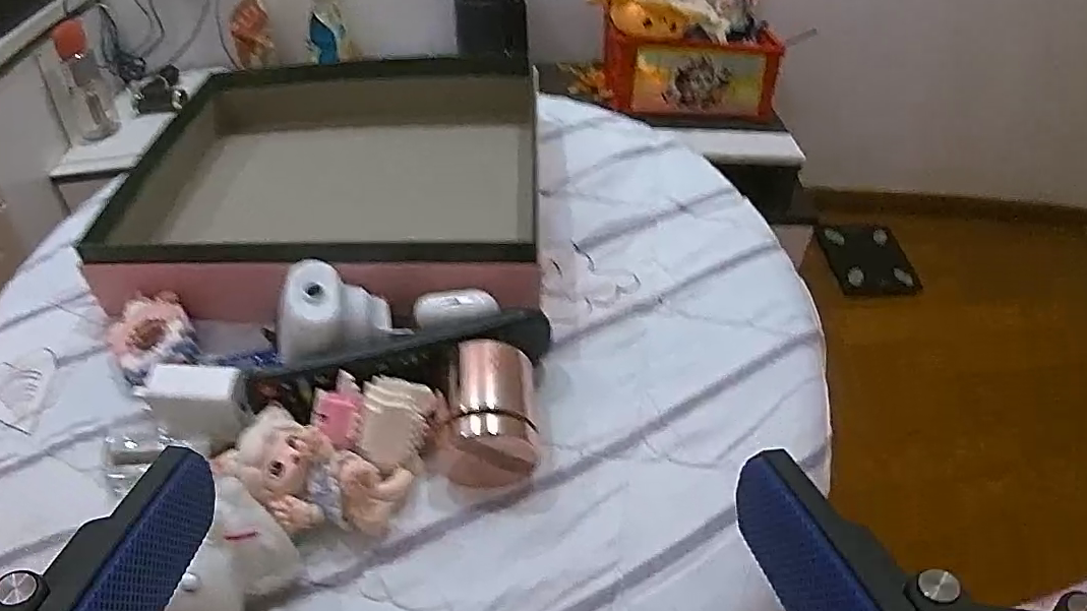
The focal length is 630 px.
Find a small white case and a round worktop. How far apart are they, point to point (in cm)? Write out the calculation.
Small white case: at (456, 306), depth ≈ 31.0 cm
Round worktop: at (586, 599), depth ≈ 23.1 cm
Gap across the image ≈ 13.0 cm
Depth gap = 31.0 - 23.1 = 7.9 cm
Distance = sqrt(gap across the image^2 + depth gap^2) = sqrt(13.0^2 + 7.9^2) = 15.2 cm
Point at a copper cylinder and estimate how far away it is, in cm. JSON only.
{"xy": [491, 406], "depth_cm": 26.4}
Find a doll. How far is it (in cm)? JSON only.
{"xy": [304, 468], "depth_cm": 25.4}
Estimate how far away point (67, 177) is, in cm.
108.1
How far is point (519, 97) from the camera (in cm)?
49.5
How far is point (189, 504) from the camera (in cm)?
9.7
